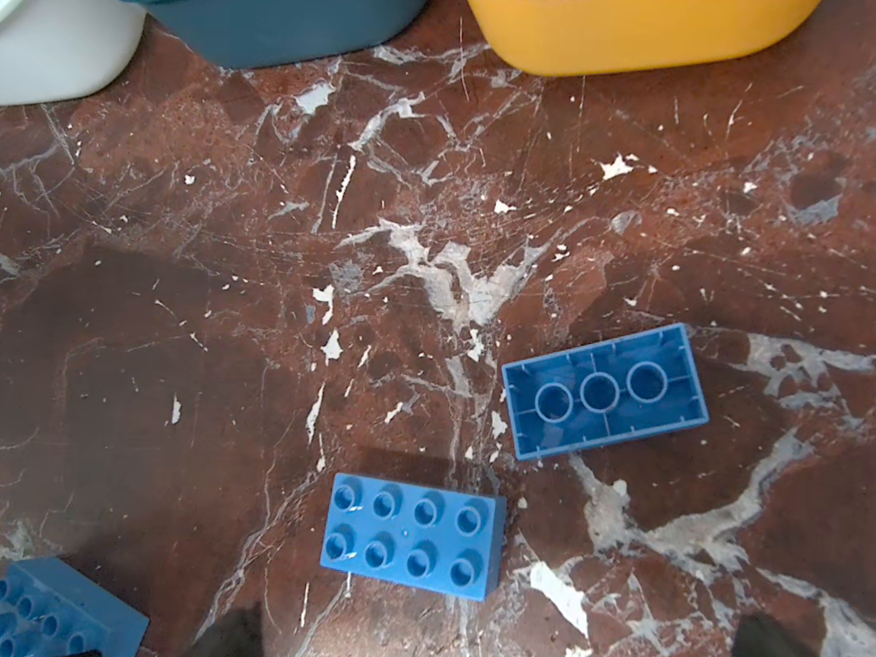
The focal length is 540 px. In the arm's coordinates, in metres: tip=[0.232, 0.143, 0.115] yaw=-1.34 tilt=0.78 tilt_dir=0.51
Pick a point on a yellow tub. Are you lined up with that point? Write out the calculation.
Yellow tub: at (691, 4)
Where the gripper would land if lowered straight down: (561, 560)
Error right in the picture ~ 0.058 m
Error up in the picture ~ 0.172 m
Picture right, in the arm's axes = (cos(yaw), sin(yaw)) = (cos(-1.34), sin(-1.34)) = (0.229, -0.973)
Picture up, in the arm's axes = (-sin(yaw), cos(yaw)) = (0.973, 0.229)
Move = error right * picture right + error up * picture up = 0.058 * (0.229, -0.973) + 0.172 * (0.973, 0.229) = (0.181, -0.017) m
Target = tip + move = (0.232, 0.143) + (0.181, -0.017) = (0.413, 0.126) m
Length of the move = sqrt(0.181**2 + (-0.017)**2) = 0.182 m
Lined up (within 0.02 m)? 0.182 >= 0.02, so no
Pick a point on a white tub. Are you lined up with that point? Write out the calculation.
White tub: at (46, 47)
Where the gripper would land if lowered straight down: (561, 560)
Error right in the picture ~ -0.244 m
Error up in the picture ~ 0.227 m
Picture right, in the arm's axes = (cos(yaw), sin(yaw)) = (cos(-1.34), sin(-1.34)) = (0.229, -0.973)
Picture up, in the arm's axes = (-sin(yaw), cos(yaw)) = (0.973, 0.229)
Move = error right * picture right + error up * picture up = -0.244 * (0.229, -0.973) + 0.227 * (0.973, 0.229) = (0.165, 0.289) m
Target = tip + move = (0.232, 0.143) + (0.165, 0.289) = (0.397, 0.432) m
Length of the move = sqrt(0.165**2 + 0.289**2) = 0.333 m
Lined up (within 0.02 m)? 0.333 >= 0.02, so no
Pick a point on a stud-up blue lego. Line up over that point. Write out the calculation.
Stud-up blue lego: at (411, 536)
Where the gripper would land if lowered straight down: (561, 560)
Error right in the picture ~ -0.050 m
Error up in the picture ~ 0.009 m
Picture right, in the arm's axes = (cos(yaw), sin(yaw)) = (cos(-1.34), sin(-1.34)) = (0.229, -0.973)
Picture up, in the arm's axes = (-sin(yaw), cos(yaw)) = (0.973, 0.229)
Move = error right * picture right + error up * picture up = -0.050 * (0.229, -0.973) + 0.009 * (0.973, 0.229) = (-0.003, 0.051) m
Target = tip + move = (0.232, 0.143) + (-0.003, 0.051) = (0.229, 0.194) m
Length of the move = sqrt((-0.003)**2 + 0.051**2) = 0.051 m
Lined up before moving (within 0.02 m)? 0.051 >= 0.02, so no
